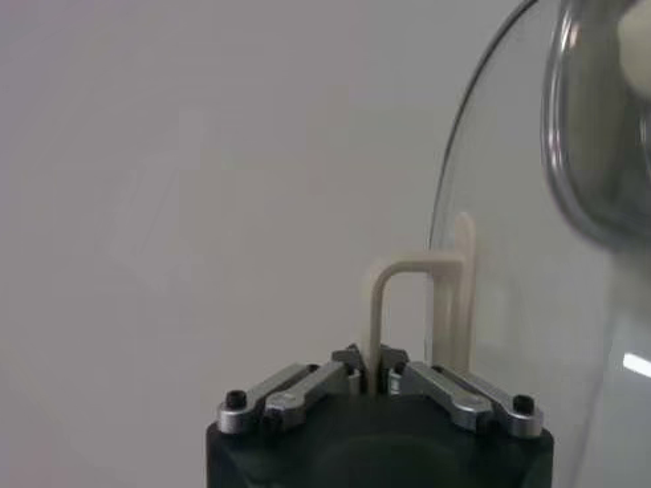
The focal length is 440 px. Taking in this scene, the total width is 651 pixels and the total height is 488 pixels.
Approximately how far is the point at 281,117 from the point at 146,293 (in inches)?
11.55

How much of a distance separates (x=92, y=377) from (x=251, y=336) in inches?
9.48

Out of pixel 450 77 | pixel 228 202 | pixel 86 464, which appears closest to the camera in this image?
pixel 450 77

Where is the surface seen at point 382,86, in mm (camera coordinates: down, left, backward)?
(-186, -68, -519)

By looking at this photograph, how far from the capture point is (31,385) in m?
0.638

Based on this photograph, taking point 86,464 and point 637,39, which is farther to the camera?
point 86,464

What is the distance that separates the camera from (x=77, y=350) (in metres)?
0.621

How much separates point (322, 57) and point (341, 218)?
0.192m

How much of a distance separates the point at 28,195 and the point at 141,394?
30.6 centimetres

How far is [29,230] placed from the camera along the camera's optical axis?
0.605 metres

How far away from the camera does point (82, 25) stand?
55.5 cm

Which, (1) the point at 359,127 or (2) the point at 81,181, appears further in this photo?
(2) the point at 81,181

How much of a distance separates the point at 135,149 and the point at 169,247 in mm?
130

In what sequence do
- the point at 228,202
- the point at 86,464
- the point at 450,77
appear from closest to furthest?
the point at 450,77, the point at 228,202, the point at 86,464

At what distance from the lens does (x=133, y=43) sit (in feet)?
1.799

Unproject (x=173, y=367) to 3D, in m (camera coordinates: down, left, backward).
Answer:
(0.169, 0.208, -0.605)

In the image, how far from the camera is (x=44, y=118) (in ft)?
1.897

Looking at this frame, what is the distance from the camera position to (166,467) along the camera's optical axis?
0.631 meters

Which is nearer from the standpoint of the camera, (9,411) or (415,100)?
(415,100)

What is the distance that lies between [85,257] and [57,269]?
0.045 meters

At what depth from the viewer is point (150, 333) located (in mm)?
602

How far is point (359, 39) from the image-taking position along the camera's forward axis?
515 mm

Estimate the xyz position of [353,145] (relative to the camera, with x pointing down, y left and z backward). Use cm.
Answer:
(-12.0, -3.5, -53.3)
